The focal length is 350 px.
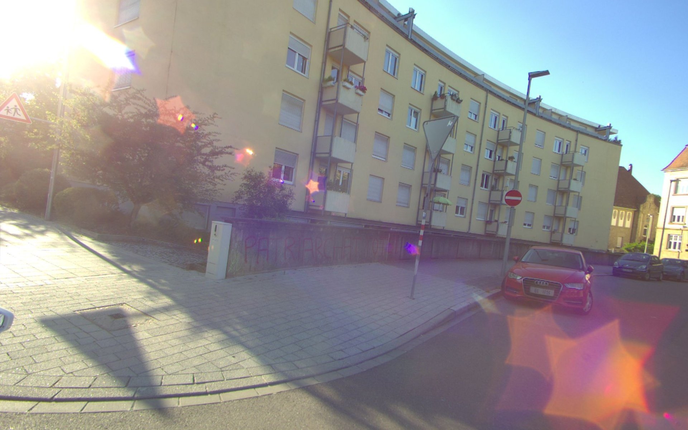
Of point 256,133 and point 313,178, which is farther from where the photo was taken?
point 313,178

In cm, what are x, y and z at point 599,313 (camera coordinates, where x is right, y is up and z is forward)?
(614, -207, 856)

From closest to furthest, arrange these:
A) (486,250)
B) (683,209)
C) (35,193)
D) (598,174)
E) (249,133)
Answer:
1. (35,193)
2. (249,133)
3. (486,250)
4. (598,174)
5. (683,209)

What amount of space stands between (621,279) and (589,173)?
997 inches

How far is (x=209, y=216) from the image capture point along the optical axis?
591 inches

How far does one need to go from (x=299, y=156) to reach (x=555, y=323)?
571 inches

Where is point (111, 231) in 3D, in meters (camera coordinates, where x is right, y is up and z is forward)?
(-6.72, -0.19, 10.16)

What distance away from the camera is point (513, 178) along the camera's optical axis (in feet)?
115

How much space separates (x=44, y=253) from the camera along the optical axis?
687 centimetres

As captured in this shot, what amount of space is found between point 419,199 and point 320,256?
19.8 metres

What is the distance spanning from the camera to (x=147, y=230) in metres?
11.1

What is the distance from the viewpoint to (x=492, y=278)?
11.7 m

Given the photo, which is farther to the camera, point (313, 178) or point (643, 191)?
point (643, 191)

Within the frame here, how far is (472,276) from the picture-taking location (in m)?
11.5

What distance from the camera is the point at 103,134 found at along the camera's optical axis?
9.82 metres

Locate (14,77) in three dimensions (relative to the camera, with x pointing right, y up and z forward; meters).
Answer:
(-25.47, 10.91, 27.24)

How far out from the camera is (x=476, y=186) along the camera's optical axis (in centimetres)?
3194

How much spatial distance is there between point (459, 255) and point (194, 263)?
40.0 ft

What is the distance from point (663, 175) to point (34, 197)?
7203 centimetres

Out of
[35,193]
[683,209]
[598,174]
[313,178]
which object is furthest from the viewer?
[683,209]

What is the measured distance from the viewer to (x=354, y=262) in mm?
9950

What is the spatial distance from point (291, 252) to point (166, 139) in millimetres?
5898

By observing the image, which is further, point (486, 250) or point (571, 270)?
point (486, 250)
